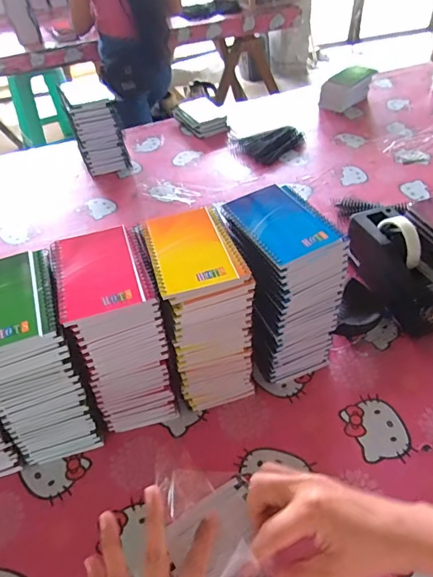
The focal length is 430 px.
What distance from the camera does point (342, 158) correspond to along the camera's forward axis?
3.299 feet

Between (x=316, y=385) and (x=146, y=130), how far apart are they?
2.858 ft

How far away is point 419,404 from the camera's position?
22.19 inches

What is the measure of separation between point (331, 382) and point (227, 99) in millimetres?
2108

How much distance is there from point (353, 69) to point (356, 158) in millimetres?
312

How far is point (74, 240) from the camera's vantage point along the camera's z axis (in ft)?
1.609

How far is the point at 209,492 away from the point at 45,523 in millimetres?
235

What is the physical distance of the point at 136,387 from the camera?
1.683 feet

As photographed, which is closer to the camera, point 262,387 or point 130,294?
point 130,294

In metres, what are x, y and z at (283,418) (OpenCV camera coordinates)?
(0.087, 0.169, 0.555)

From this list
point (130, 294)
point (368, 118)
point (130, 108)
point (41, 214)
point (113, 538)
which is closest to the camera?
point (113, 538)

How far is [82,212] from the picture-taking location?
0.903 m

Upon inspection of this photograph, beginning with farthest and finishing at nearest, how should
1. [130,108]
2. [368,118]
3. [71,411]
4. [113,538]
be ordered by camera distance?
1. [130,108]
2. [368,118]
3. [71,411]
4. [113,538]

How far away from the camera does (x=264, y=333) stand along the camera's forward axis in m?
0.551

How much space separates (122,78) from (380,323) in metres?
1.496

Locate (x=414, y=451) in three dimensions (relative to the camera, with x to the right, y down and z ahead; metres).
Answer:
(0.240, 0.198, 0.517)

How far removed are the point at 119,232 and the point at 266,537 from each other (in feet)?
1.135

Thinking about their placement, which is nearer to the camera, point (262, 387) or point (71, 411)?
point (71, 411)

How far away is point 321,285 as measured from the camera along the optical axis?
0.502m

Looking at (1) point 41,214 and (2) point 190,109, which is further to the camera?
(2) point 190,109

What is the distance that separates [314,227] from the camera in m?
0.484

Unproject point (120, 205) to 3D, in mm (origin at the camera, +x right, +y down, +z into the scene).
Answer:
(-207, -179, 919)

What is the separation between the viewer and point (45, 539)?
47.1 centimetres
